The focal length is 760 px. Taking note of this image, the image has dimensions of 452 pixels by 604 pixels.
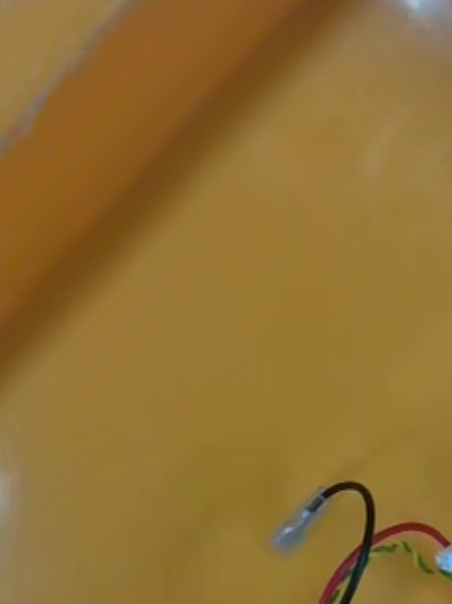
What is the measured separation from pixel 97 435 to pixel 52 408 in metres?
0.01

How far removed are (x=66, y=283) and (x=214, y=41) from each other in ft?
0.22

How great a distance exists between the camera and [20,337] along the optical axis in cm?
19.6

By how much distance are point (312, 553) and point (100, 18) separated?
5.21 inches

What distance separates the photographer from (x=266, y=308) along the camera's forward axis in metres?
0.19

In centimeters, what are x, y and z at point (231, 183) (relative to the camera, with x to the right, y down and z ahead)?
(0.2, -2.8, 19.1)

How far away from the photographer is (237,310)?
0.19 m

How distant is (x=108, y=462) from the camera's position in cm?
19.5

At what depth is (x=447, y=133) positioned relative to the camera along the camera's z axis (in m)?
0.19

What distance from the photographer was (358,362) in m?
0.19

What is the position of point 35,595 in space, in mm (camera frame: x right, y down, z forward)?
(-51, 79, 197)

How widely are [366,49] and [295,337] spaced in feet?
0.23

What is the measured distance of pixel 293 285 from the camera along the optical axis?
190 millimetres

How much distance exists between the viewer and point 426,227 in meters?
0.19

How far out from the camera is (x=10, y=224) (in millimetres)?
156

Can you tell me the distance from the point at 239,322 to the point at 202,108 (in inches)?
2.03

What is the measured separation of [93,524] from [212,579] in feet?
0.11

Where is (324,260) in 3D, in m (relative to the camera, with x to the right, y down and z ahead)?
(0.024, -0.010, 0.189)
